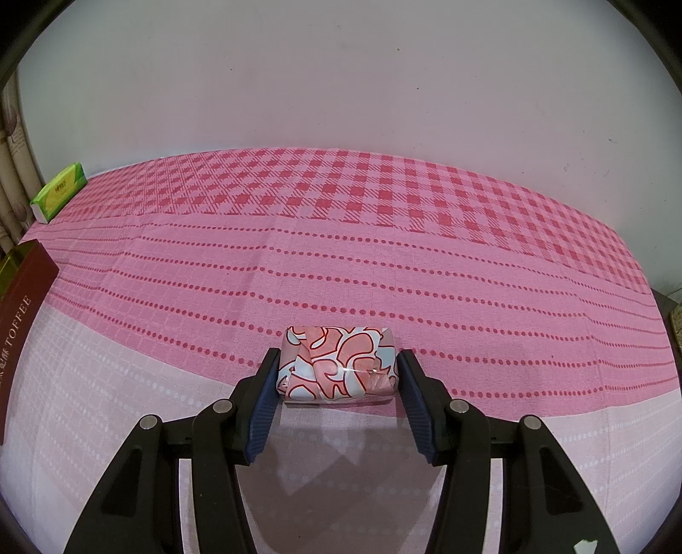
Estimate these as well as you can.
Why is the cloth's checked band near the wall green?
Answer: The checked band near the wall is not green; it is pink and red.
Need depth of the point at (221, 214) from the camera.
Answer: 8.0 inches
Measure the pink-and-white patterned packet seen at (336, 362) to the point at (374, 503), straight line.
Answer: 2.6 inches
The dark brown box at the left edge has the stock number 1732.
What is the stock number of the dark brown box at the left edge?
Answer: It is 1732.
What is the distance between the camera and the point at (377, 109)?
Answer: 9.5 inches
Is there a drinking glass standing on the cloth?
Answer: No, there is no drinking glass on the cloth.
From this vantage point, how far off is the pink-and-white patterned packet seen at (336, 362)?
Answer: 4.0 inches
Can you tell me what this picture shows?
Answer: A black two-fingered gripper is at a small wrapped item with a swirling pattern on a pink and white cloth, with a few boxes near the edges and a pale wall behind.
